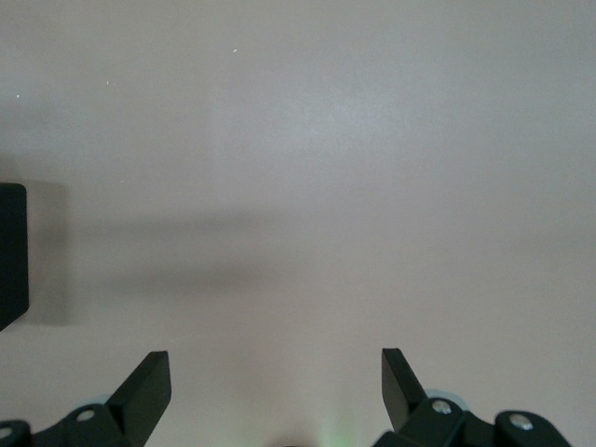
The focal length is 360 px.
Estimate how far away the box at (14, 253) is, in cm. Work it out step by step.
True size ≈ 22.3 cm
Edge pixels: (14, 182), (14, 320)
Apparent size = 320 - 182 = 138 px
Distance from the camera = focal length × true size / apparent size = 360 × 22.3 / 138 = 58.2 cm
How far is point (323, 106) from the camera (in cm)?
58.5
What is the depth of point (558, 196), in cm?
63.0
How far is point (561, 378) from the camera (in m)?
0.695
